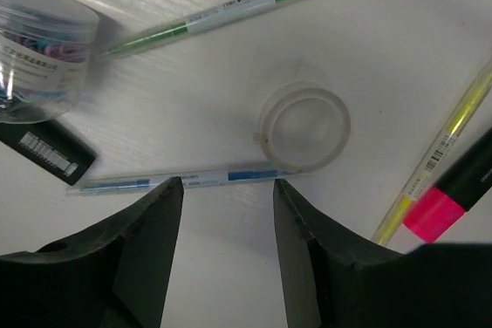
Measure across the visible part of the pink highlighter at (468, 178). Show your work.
Real size ≈ 2.5 cm
Endpoints: (454, 164), (484, 194)
Size in the image = √((484 − 454)² + (194 − 164)²) = 42 px
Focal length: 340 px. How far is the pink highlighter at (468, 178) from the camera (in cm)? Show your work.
Distance from the camera = focal length × real size ÷ size in the image = 340 × 2.5 ÷ 42 = 20.2 cm
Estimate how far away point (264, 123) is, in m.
0.203
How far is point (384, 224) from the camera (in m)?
0.234
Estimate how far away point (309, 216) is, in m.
0.099
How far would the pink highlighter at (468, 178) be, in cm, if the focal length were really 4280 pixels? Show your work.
Distance from the camera = focal length × real size ÷ size in the image = 4280 × 2.5 ÷ 42 = 254.8 cm
